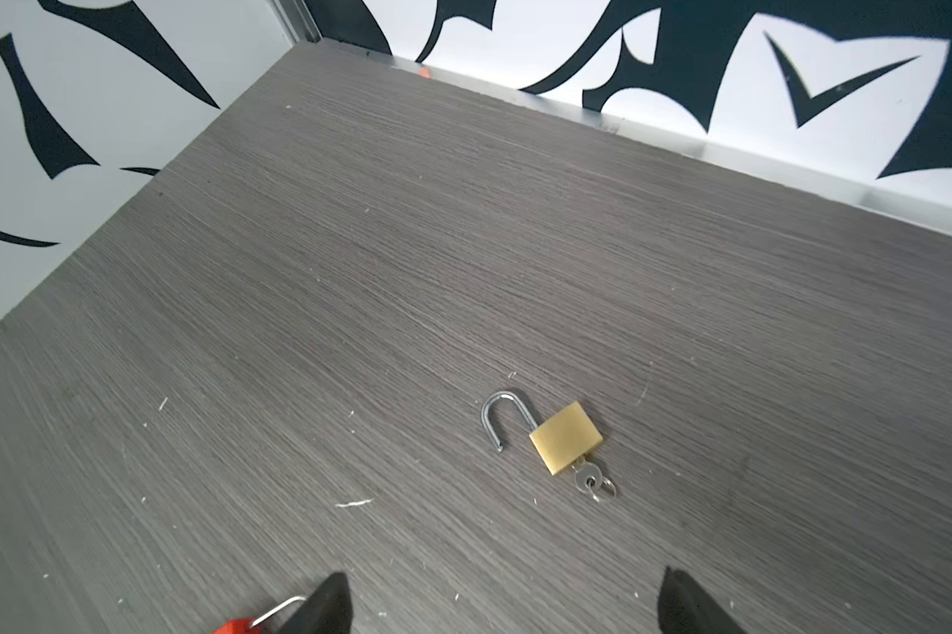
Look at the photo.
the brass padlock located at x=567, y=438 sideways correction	right by 1.4 inches
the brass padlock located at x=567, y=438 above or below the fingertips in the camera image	above
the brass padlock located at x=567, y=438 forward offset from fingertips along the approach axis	5.3 inches
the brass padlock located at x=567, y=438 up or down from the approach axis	down
